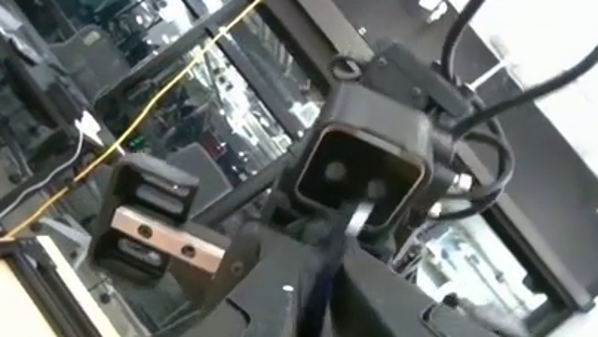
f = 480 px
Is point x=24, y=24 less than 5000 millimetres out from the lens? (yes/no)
yes
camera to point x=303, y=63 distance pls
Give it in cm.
342.0 centimetres
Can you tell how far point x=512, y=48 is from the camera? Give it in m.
3.224 metres
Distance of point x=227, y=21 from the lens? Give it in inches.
129.5 inches
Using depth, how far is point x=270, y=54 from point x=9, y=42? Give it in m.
1.965 metres
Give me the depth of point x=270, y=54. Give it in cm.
342.6 centimetres
